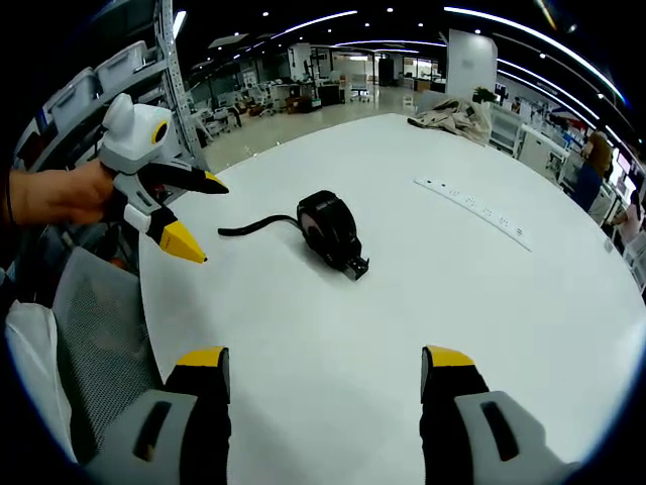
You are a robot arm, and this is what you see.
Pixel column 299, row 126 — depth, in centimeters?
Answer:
Depth: 319.5 cm.
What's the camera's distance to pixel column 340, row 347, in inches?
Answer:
Somewhere near 8.5 in.
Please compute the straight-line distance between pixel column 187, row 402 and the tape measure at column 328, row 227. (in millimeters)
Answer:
215 mm or so.
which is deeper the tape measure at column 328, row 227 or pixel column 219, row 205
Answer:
The farther one is pixel column 219, row 205.
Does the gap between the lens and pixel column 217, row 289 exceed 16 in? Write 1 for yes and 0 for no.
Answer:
0
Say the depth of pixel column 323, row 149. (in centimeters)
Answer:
Estimated at 57.0 cm.
